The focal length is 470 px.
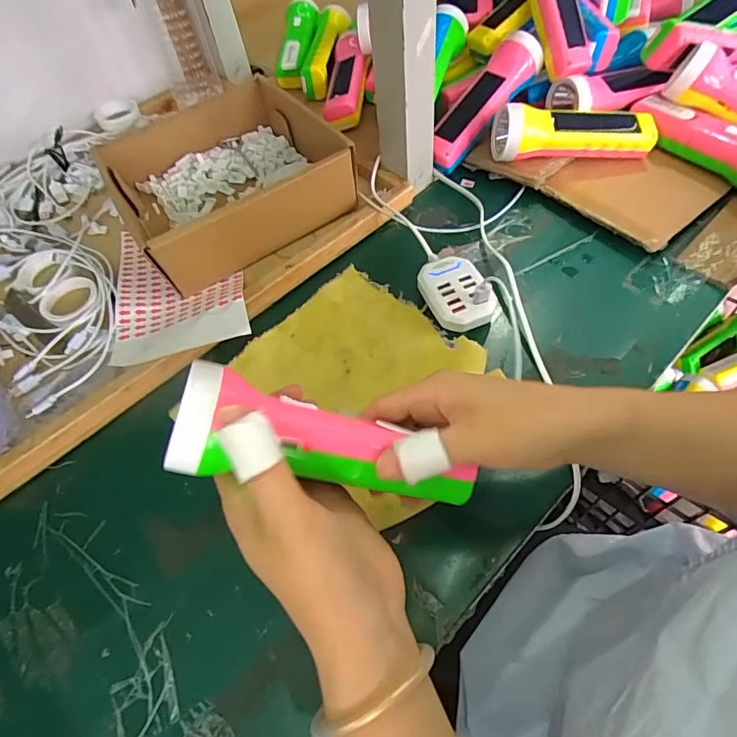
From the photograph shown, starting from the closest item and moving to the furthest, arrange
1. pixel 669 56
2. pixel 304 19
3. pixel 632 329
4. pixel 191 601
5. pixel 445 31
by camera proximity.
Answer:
pixel 191 601, pixel 632 329, pixel 669 56, pixel 445 31, pixel 304 19

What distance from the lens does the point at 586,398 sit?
25.0cm

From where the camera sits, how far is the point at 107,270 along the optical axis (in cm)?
46.0

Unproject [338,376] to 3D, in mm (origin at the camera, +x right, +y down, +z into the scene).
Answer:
(-25, 7, 390)

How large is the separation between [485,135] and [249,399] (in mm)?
452

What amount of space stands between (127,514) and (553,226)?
45.6 cm

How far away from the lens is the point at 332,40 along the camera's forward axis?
2.059 feet

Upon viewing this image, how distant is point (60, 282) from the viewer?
1.473 feet

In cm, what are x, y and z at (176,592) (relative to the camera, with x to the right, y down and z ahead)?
(-13.0, 15.1, 31.5)

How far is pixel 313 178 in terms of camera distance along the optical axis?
0.43m

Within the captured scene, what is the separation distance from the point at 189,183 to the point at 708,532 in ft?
1.98

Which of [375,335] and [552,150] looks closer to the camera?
[375,335]

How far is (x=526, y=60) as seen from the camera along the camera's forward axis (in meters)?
0.49

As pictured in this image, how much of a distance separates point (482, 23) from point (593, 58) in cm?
13.0

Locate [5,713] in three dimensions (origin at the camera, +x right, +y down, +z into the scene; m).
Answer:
(-0.222, 0.210, 0.285)

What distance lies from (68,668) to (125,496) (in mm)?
109

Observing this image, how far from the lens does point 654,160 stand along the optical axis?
0.49 meters

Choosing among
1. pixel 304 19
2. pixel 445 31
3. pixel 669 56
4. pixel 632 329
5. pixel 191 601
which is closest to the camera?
pixel 191 601

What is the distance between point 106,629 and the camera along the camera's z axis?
0.30m

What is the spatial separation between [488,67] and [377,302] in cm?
30.2

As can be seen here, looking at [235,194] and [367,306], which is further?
[235,194]

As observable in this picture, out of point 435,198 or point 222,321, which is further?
point 435,198

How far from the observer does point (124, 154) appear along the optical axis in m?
0.50
